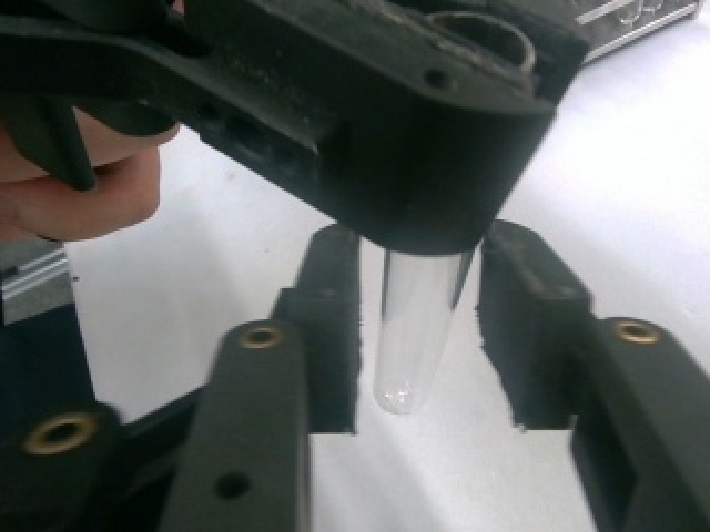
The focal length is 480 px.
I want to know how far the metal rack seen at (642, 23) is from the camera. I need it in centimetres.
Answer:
approx. 31.3 cm
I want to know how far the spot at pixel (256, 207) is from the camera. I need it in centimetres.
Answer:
approx. 28.5 cm
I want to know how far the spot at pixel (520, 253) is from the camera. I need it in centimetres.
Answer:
approx. 8.9 cm
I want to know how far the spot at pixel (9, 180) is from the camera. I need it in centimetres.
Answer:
approx. 11.7 cm
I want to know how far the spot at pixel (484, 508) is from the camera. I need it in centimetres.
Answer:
approx. 17.3 cm
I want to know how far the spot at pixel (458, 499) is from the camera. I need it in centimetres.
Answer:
approx. 17.7 cm
